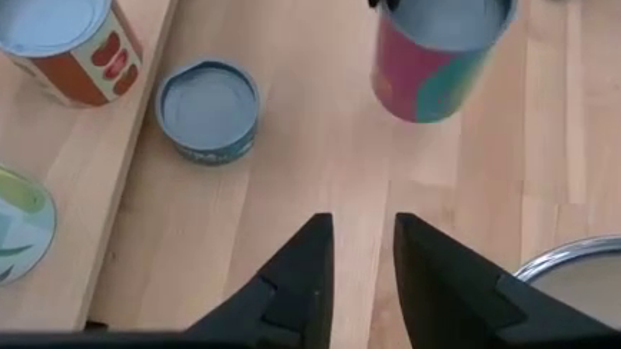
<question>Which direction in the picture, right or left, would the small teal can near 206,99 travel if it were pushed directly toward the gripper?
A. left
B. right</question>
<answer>B. right</answer>
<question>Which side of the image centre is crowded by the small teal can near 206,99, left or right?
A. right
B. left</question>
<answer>B. left</answer>
